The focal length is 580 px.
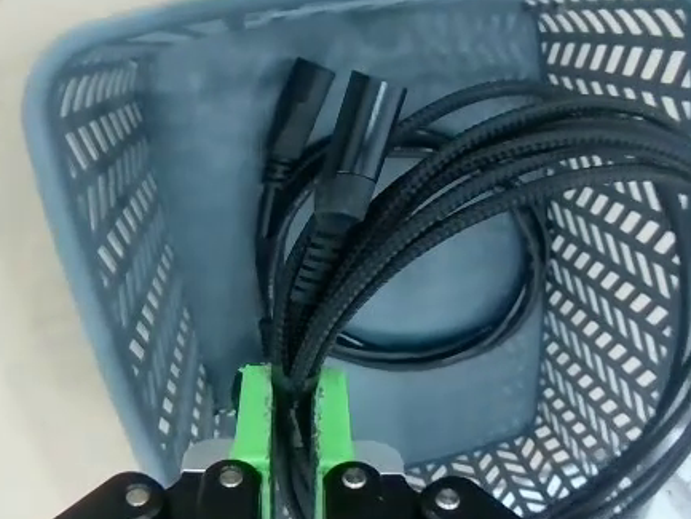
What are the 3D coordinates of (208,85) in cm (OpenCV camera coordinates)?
(-6.4, -8.1, 25.6)

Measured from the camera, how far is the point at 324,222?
126mm

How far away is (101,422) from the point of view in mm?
322

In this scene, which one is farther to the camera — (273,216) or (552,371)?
(552,371)

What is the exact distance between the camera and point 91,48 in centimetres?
13.5

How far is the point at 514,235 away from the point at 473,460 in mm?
156

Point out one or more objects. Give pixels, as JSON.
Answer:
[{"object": "held cable", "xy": [465, 171]}]

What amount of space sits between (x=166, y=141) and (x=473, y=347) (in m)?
0.202

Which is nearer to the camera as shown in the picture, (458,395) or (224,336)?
(224,336)

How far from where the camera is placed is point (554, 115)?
133mm

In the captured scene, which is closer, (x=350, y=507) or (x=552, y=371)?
(x=350, y=507)

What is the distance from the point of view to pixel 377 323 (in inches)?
12.76

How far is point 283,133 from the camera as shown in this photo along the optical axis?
261mm

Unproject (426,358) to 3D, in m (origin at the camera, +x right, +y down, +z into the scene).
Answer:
(0.047, 0.057, 0.327)

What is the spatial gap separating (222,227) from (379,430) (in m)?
0.163

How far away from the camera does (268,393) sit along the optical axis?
0.435 ft

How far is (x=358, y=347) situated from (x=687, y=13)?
234 mm

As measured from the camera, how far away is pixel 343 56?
26.3 cm
